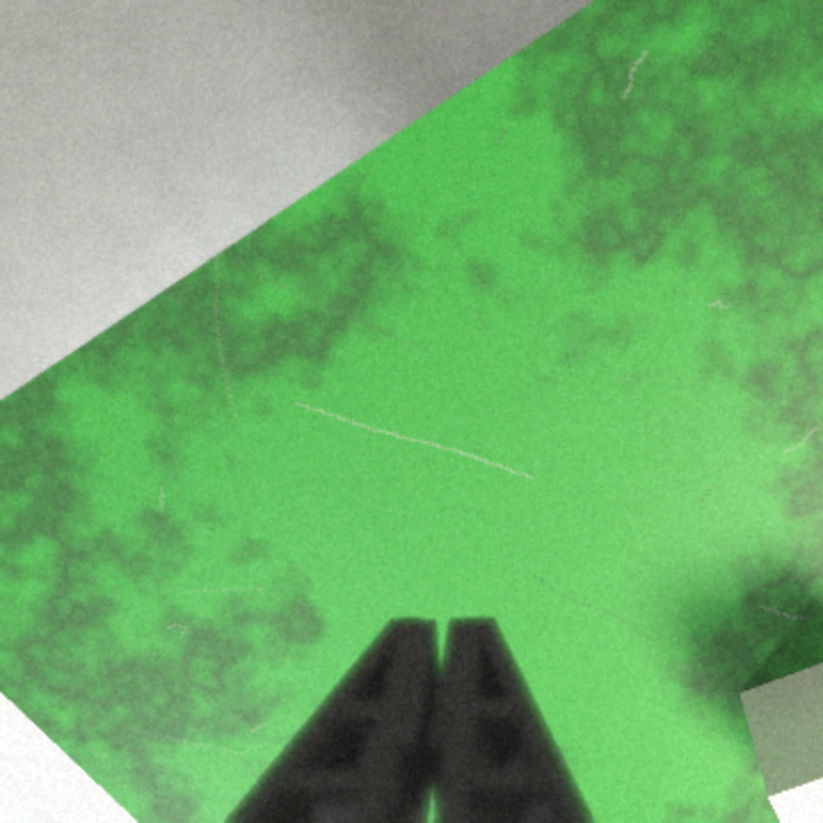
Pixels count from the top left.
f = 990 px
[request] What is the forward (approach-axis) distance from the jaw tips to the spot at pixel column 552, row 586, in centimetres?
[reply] Approximately 13.1 centimetres
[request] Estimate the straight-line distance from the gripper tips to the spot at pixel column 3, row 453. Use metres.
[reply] Approximately 0.182 metres
